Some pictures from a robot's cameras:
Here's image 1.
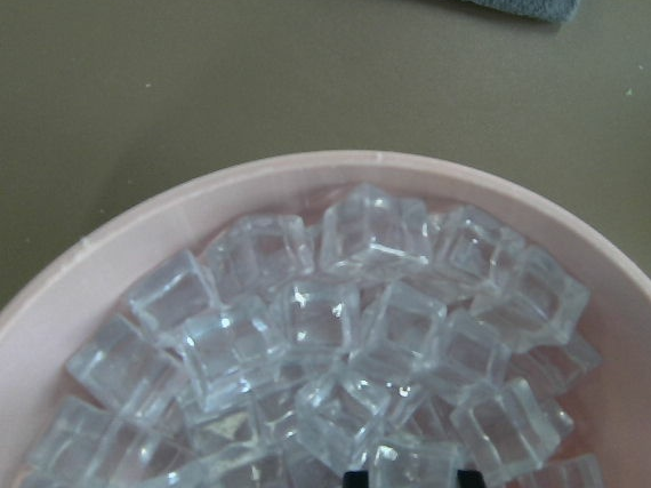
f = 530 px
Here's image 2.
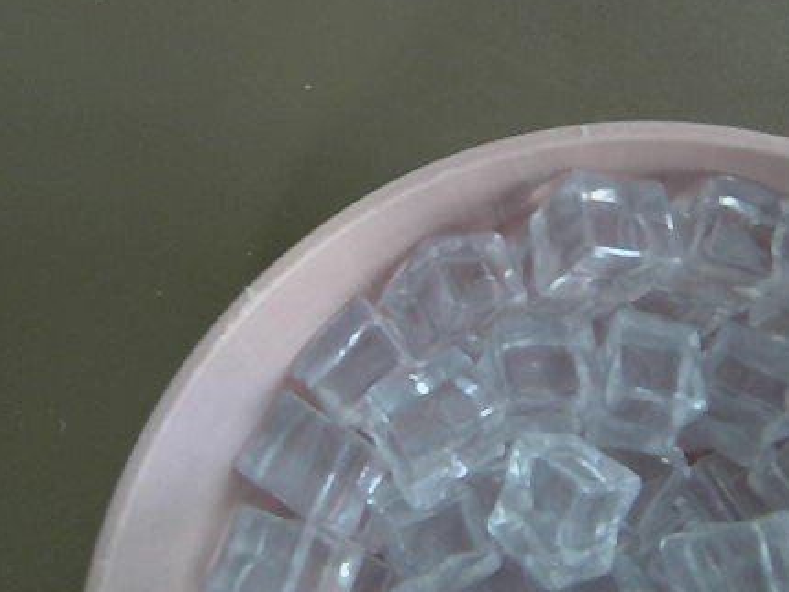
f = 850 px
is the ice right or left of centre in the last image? right
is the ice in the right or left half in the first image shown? left
